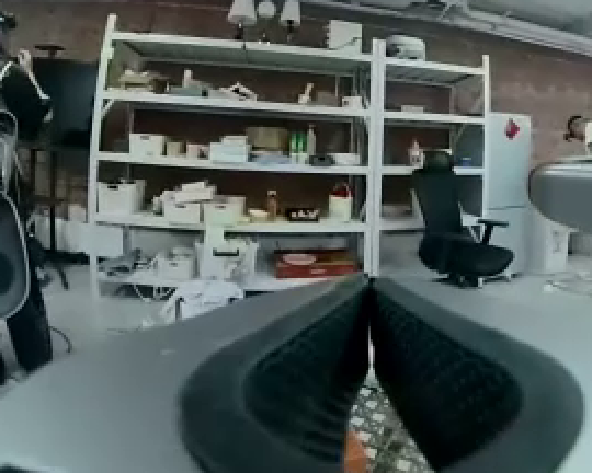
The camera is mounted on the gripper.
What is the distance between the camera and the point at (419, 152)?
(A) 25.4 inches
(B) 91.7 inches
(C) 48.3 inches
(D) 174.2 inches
(B) 91.7 inches
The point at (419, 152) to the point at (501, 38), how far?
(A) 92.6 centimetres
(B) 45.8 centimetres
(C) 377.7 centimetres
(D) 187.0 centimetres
(D) 187.0 centimetres
